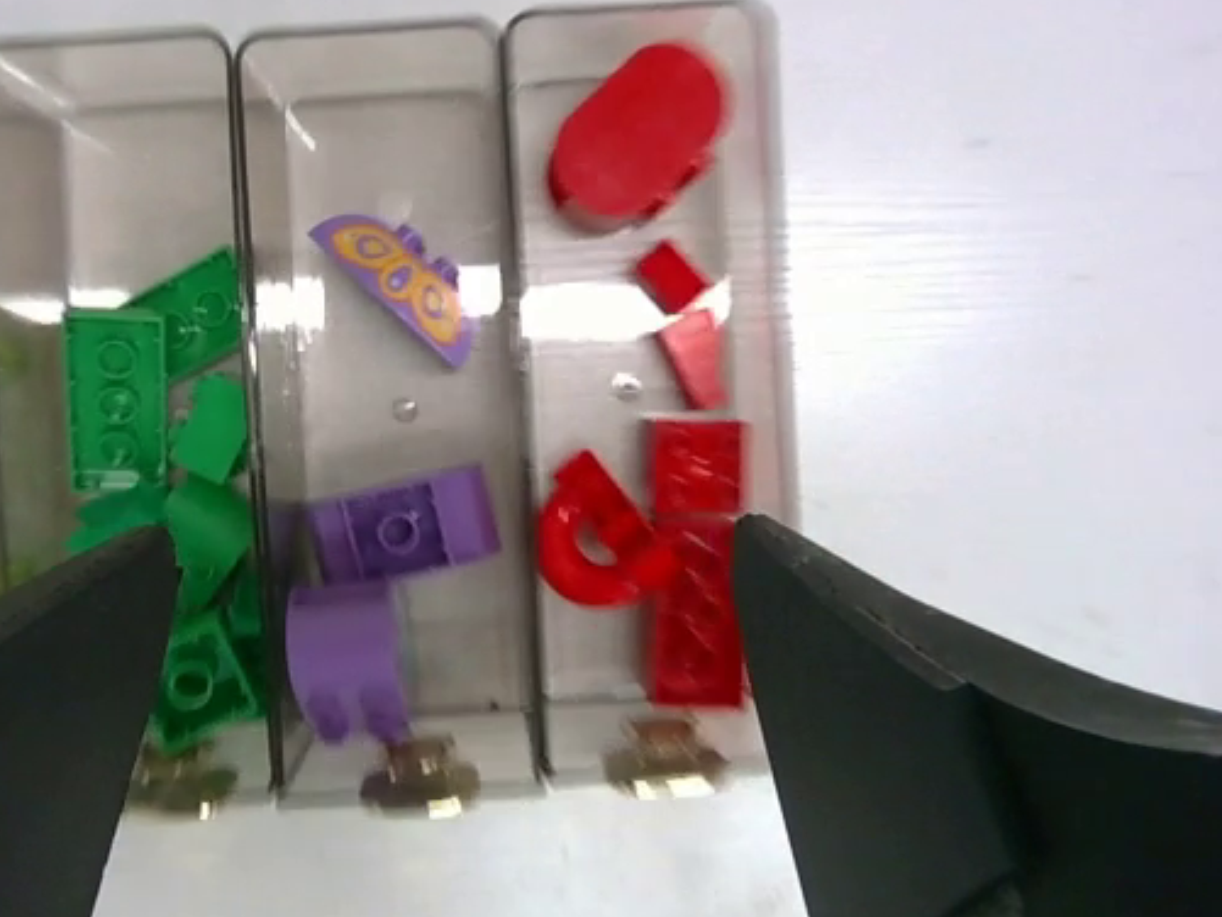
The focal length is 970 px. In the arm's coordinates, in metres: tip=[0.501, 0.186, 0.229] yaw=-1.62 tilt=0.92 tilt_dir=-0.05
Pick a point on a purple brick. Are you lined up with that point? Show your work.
Purple brick: pixel (342, 627)
Spot straight below the gripper: (473, 498)
Gap right in the image ≈ -0.039 m
Gap up in the image ≈ -0.037 m
Image right, in the arm's axes = (cos(yaw), sin(yaw)) = (cos(-1.62), sin(-1.62)) = (-0.049, -0.999)
Image up, in the arm's axes = (-sin(yaw), cos(yaw)) = (0.999, -0.049)
Move = gap right × image right + gap up × image up = -0.039 × (-0.049, -0.999) + (-0.037) × (0.999, -0.049) = (-0.035, 0.041) m
Target = tip + move = (0.501, 0.186) + (-0.035, 0.041) = (0.466, 0.227) m
Distance to move = √((-0.035)² + 0.041²) = 0.054 m
Lined up (within 0.02 m)? 0.054 ≥ 0.02, so no
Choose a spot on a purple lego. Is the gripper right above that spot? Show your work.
Purple lego: pixel (418, 525)
Spot straight below the gripper: (473, 498)
Gap right in the image ≈ -0.019 m
Gap up in the image ≈ -0.009 m
Image right, in the arm's axes = (cos(yaw), sin(yaw)) = (cos(-1.62), sin(-1.62)) = (-0.049, -0.999)
Image up, in the arm's axes = (-sin(yaw), cos(yaw)) = (0.999, -0.049)
Move = gap right × image right + gap up × image up = -0.019 × (-0.049, -0.999) + (-0.009) × (0.999, -0.049) = (-0.008, 0.019) m
Target = tip + move = (0.501, 0.186) + (-0.008, 0.019) = (0.493, 0.205) m
Distance to move = √((-0.008)² + 0.019²) = 0.021 m
Lined up (within 0.02 m)? 0.021 ≥ 0.02, so no
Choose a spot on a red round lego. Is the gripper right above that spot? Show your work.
Red round lego: pixel (635, 142)
Spot straight below the gripper: (473, 498)
Gap right in the image ≈ 0.053 m
Gap up in the image ≈ 0.113 m
Image right, in the arm's axes = (cos(yaw), sin(yaw)) = (cos(-1.62), sin(-1.62)) = (-0.049, -0.999)
Image up, in the arm's axes = (-sin(yaw), cos(yaw)) = (0.999, -0.049)
Move = gap right × image right + gap up × image up = 0.053 × (-0.049, -0.999) + 0.113 × (0.999, -0.049) = (0.110, -0.058) m
Target = tip + move = (0.501, 0.186) + (0.110, -0.058) = (0.611, 0.128) m
Distance to move = √(0.110² + (-0.058)²) = 0.124 m
Lined up (within 0.02 m)? 0.124 ≥ 0.02, so no
